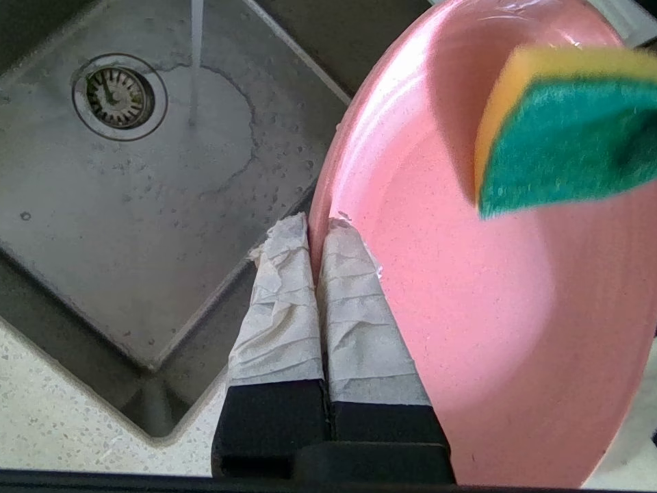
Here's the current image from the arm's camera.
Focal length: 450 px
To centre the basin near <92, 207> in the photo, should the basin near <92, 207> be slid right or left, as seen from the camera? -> Right.
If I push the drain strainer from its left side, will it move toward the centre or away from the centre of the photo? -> Toward the centre.
